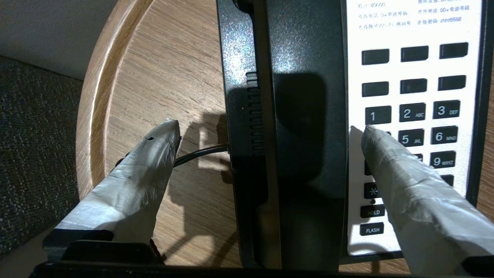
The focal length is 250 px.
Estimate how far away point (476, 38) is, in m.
0.143
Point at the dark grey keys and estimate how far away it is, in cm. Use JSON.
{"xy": [417, 116], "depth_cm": 15.0}
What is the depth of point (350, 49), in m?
0.143
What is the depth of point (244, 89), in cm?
14.8
